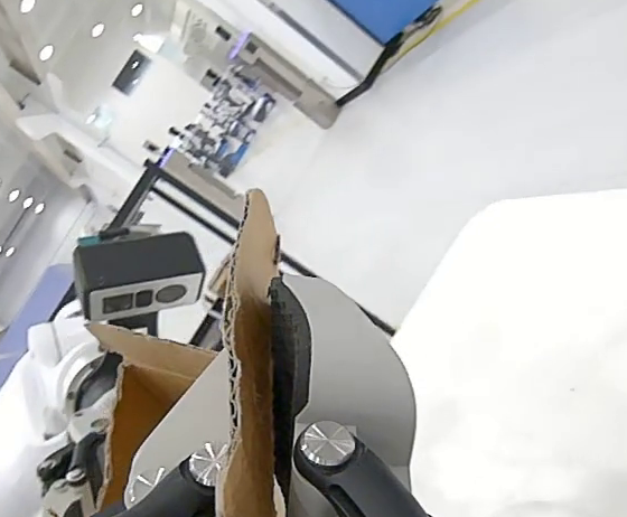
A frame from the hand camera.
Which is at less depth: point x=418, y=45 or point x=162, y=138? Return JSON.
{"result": "point x=418, y=45"}
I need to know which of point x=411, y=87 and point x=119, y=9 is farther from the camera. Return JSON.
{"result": "point x=119, y=9"}
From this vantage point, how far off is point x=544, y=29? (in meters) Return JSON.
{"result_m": 2.61}
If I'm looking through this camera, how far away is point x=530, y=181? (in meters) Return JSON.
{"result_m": 1.98}
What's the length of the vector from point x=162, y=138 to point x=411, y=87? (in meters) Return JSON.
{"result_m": 2.76}
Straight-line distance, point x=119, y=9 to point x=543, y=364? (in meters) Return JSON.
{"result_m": 5.99}
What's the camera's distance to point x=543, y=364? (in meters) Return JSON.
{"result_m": 0.46}
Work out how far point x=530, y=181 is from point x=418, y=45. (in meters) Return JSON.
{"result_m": 2.62}
